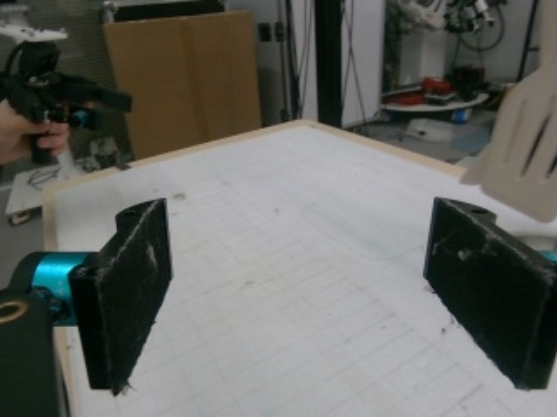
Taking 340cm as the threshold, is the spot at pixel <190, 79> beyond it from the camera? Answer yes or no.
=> No.
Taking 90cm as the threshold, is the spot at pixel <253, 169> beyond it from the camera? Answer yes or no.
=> No.
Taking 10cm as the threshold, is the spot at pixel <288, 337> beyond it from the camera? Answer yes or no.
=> Yes.
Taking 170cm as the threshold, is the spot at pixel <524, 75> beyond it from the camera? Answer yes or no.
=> Yes.
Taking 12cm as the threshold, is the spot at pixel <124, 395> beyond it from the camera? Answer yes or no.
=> Yes.
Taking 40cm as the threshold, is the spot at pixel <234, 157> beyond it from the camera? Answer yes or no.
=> Yes.
